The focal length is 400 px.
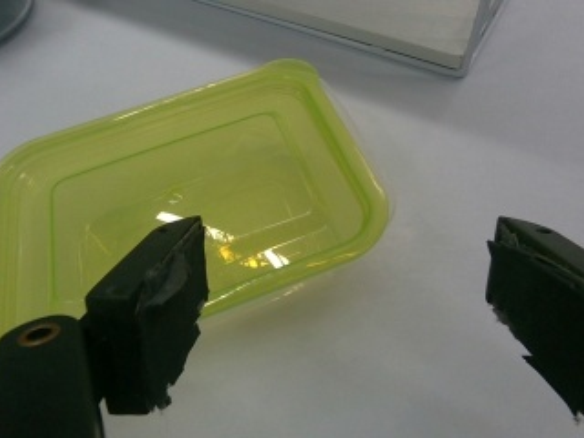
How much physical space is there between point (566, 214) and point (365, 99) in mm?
129

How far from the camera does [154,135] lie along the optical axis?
0.183m

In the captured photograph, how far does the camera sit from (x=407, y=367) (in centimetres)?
16.2

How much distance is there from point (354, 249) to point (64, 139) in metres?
0.140

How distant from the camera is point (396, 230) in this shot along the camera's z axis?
19.5 cm

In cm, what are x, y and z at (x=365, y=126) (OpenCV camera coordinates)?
(4.4, -5.5, 23.5)

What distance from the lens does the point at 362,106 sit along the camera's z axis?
24.3 cm

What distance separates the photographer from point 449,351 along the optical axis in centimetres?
16.3

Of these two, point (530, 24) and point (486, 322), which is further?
point (530, 24)

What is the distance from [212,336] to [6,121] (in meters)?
0.217

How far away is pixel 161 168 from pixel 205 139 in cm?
2.4

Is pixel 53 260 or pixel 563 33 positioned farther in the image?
pixel 563 33

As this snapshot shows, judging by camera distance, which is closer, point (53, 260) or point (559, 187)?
point (53, 260)

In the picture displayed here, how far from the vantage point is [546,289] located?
75 millimetres

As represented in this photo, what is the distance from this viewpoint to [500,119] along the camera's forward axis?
224 mm

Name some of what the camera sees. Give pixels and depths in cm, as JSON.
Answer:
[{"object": "basket", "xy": [437, 35], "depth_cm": 24.9}]

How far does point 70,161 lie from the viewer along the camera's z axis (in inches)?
7.07

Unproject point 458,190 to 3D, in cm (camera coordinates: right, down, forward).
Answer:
(8.8, -1.5, 20.3)
